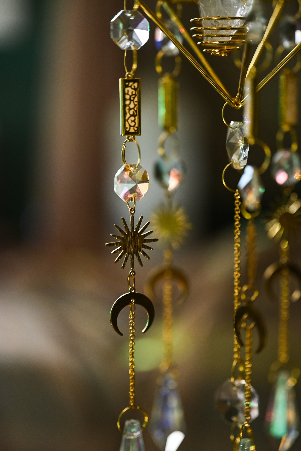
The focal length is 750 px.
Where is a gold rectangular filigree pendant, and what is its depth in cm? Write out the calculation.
Pixel: (130, 106)
Endpoints: (130, 78), (130, 135)
Apparent size = 135 − 78 = 57 px
Actual size ≈ 2.2 cm
Depth = focal length × actual size ÷ apparent size = 750 × 2.2 ÷ 57 = 28.9 cm
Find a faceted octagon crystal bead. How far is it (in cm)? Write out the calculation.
Pixel: (237, 145)
Endpoints: (234, 121), (239, 168)
Apparent size = √((239 − 234)² + (168 − 121)²) = 47 px
Actual size ≈ 1.9 cm
Depth = focal length × actual size ÷ apparent size = 750 × 1.9 ÷ 47 = 30.3 cm
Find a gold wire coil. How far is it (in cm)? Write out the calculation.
Pixel: (220, 33)
Endpoints: (191, 30), (245, 39)
Apparent size = √((245 − 191)² + (39 − 30)²) = 55 px
Actual size ≈ 2.1 cm
Depth = focal length × actual size ÷ apparent size = 750 × 2.1 ÷ 55 = 28.6 cm
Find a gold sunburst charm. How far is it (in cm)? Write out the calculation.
Pixel: (131, 242)
Endpoints: (121, 267), (142, 216)
Apparent size = √((142 − 121)² + (267 − 216)²) = 55 px
Actual size ≈ 2.1 cm
Depth = focal length × actual size ÷ apparent size = 750 × 2.1 ÷ 55 = 28.6 cm
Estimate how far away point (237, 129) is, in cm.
29.7
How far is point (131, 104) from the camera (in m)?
0.285
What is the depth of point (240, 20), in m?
0.283
